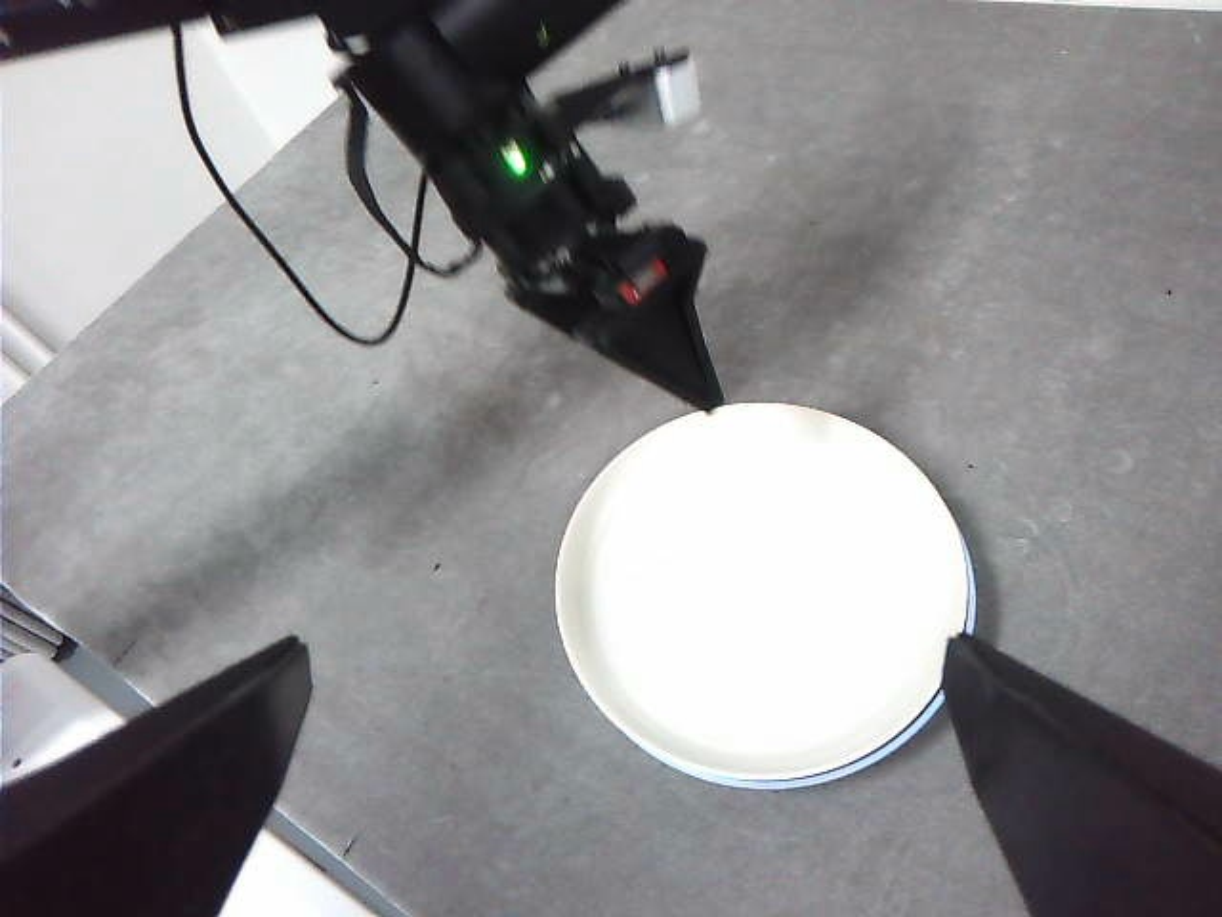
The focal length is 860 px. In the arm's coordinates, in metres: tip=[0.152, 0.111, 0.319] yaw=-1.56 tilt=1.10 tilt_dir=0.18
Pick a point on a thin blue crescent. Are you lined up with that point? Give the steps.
Thin blue crescent: at (911, 732)
Going straight down, the gripper lands: below the picture
Error right in the picture ≈ 0.044 m
Error up in the picture ≈ 0.098 m
Picture right, in the arm's axes = (cos(yaw), sin(yaw)) = (cos(-1.56), sin(-1.56)) = (0.011, -1.000)
Picture up, in the arm's axes = (-sin(yaw), cos(yaw)) = (1.000, 0.011)
Move = error right × picture right + error up × picture up = 0.044 × (0.011, -1.000) + 0.098 × (1.000, 0.011) = (0.098, -0.043) m
New position = tip + move = (0.152, 0.111) + (0.098, -0.043) = (0.250, 0.068) m
Length of the move = √(0.098² + (-0.043)²) = 0.107 m
Lined up (within 0.02 m)? 0.107 ≥ 0.02, so no
